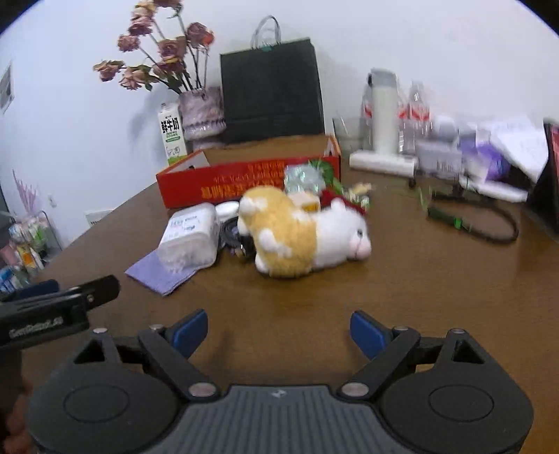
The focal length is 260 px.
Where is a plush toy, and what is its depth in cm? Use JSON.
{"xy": [303, 234], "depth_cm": 22.6}
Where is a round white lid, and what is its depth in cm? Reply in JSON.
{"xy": [227, 209], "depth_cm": 38.1}
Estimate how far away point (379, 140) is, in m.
0.54
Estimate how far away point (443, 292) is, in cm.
20.9
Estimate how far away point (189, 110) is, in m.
0.62
